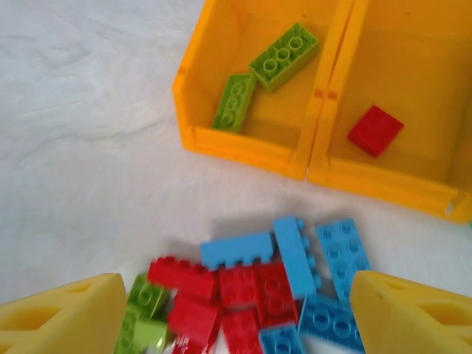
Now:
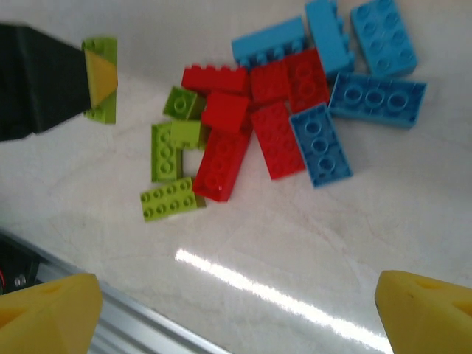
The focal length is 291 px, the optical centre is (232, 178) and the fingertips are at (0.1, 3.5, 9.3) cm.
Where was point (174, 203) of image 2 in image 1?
out of view
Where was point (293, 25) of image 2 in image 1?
[261, 239]
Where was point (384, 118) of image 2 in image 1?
[351, 349]
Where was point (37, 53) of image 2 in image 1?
out of view
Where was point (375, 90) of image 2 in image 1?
[342, 319]
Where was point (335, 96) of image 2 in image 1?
[303, 321]
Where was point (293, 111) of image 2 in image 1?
[263, 325]
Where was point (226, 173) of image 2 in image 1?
out of view
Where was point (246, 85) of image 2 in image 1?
[215, 291]
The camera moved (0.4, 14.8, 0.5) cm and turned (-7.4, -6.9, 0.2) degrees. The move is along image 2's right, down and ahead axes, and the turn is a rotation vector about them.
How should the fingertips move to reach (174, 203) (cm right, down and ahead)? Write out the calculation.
Same point in image 1: out of view, so can't triangulate
Estimated depth ≈ 28.5 cm
Right of the camera = (x − centre x) × depth / focal length = (174 − 232) × 28.5 / 291 = -5.7 cm
Down from the camera = (y − centre y) × depth / focal length = (203 − 178) × 28.5 / 291 = 2.4 cm
From the fingertips = (right, down, depth) − fingertips = (-5.7, 2.4, 28.5) − (0.1, 3.5, 9.3) = (-5.8, -1.1, 19.2) cm
Between the fingers? no
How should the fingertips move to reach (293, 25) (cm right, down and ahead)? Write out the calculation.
Same point in image 1: (261, 239)
Lens distortion: small
Without the rotation = (261, 239) rotated by (7.4, 6.9, -0.2) degrees = (296, 201)
Parallax in y = 201 − 25 = 176 px
Pixels from centre = 201 − 178 = 23 px
Depth = (focal length × move down − pixels from centre × move ahead) / parallax = (291 × 14.8 − 23 × 0.5) / 176 = (4306.8 − 11.5) / 176 = 4295.3 / 176 = 24.4 cm
Right of the camera = (x − centre x) × depth / focal length = (293 − 232) × 24.4 / 291 = 5.1 cm
Down from the camera = (y − centre y) × depth / focal length = (25 − 178) × 24.4 / 291 = -12.8 cm
From the fingertips = (right, down, depth) − fingertips = (5.1, -12.8, 24.4) − (0.1, 3.5, 9.3) = (5.0, -16.3, 15.1) cm
Between the fingers? no
